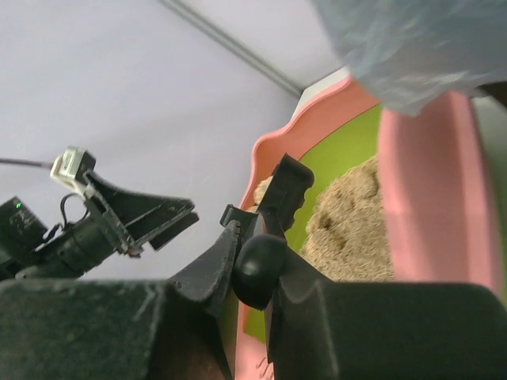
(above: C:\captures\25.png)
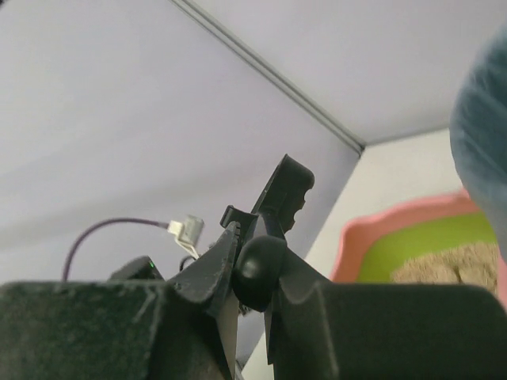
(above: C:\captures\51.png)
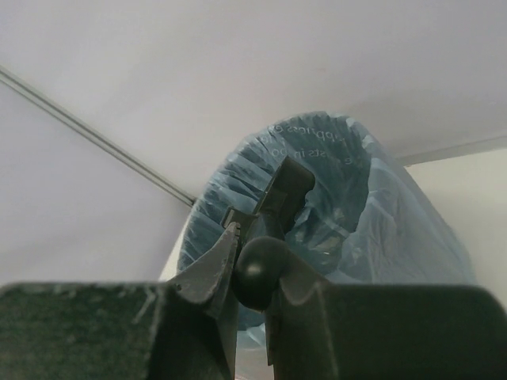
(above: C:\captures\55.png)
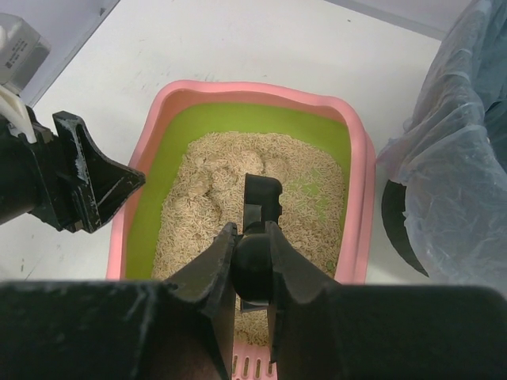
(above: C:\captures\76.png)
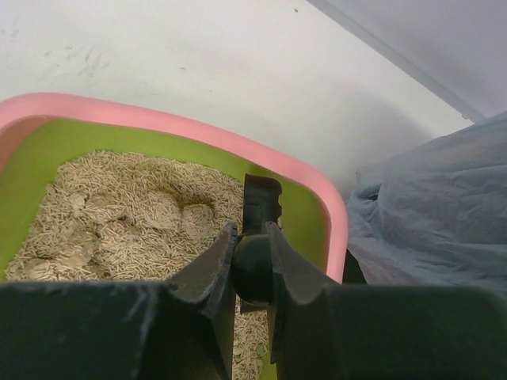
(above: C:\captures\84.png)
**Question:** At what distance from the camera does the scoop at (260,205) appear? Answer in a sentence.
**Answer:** From the viewpoint of this photo, the scoop at (260,205) is 20.9 cm away.

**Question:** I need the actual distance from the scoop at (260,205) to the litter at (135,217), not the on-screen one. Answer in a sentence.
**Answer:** The vector from the scoop at (260,205) to the litter at (135,217) has a length of 13.5 cm.

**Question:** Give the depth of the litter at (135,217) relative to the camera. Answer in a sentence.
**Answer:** The camera is separated from the litter at (135,217) by 28.0 cm.

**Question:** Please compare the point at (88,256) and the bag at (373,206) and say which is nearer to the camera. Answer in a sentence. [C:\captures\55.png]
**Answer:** Of the point at (88,256) and the bag at (373,206), the shallower in depth is the bag at (373,206).

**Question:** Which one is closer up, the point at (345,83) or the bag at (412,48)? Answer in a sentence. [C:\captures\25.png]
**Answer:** From the camera's viewpoint, the closer of the point at (345,83) and the bag at (412,48) is the bag at (412,48).

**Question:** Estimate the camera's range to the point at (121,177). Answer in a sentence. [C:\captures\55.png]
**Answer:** The point at (121,177) lies at roughly 95.4 cm from the camera.

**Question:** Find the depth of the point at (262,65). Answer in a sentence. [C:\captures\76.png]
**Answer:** The distance from the camera to the point at (262,65) is 50.8 cm.

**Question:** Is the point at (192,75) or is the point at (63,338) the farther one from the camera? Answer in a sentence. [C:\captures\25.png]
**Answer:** When the point at (192,75) and the point at (63,338) are compared by camera distance, the farther is the point at (192,75).

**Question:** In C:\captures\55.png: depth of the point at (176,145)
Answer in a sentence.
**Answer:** From the lens, the point at (176,145) is about 81.2 cm away.

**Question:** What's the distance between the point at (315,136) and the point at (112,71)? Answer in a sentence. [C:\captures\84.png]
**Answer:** The distance of the point at (315,136) from the point at (112,71) is about 24.0 cm.

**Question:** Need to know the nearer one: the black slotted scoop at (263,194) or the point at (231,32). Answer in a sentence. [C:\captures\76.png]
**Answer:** Depth-wise, of the black slotted scoop at (263,194) and the point at (231,32), the nearer is the black slotted scoop at (263,194).

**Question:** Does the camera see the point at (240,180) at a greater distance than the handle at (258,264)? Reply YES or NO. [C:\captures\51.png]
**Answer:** YES

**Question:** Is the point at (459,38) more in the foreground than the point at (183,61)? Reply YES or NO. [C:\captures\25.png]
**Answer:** YES

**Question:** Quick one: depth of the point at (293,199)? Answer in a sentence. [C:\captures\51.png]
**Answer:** The distance from the camera to the point at (293,199) is 19.8 cm.

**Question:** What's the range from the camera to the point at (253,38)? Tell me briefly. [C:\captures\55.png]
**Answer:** The scene depth at the point at (253,38) is 46.0 cm.

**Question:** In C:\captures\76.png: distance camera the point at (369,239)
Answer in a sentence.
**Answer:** The distance between the lens and the point at (369,239) is 33.2 cm.

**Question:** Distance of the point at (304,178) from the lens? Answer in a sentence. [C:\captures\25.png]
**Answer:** From where the picture was taken, the point at (304,178) is about 20.4 cm away.

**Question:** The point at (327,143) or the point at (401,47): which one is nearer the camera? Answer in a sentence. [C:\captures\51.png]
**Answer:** Comparing the point at (327,143) and the point at (401,47), the smaller distance from the camera belongs to the point at (401,47).

